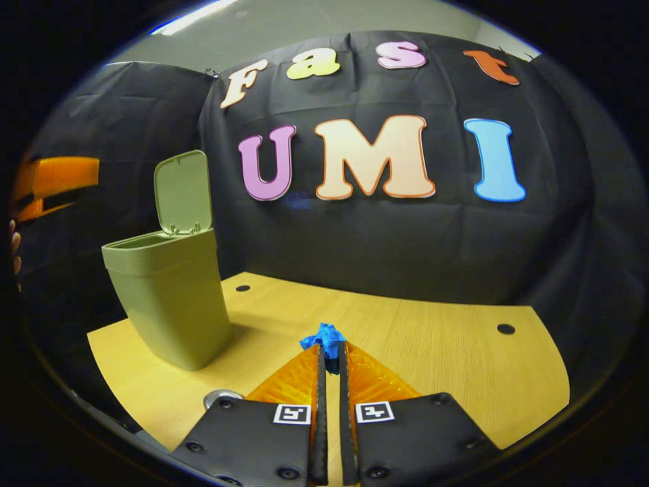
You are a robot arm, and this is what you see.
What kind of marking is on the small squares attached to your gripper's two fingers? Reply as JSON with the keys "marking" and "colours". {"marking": "fiducial marker pattern", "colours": ["black", "white"]}
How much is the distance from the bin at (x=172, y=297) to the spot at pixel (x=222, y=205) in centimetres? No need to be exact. 74 centimeters
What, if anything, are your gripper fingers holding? They are holding a crumpled blue piece of material.
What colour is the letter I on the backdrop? Light blue
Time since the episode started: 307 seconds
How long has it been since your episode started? It has been 307 seconds since the episode started.
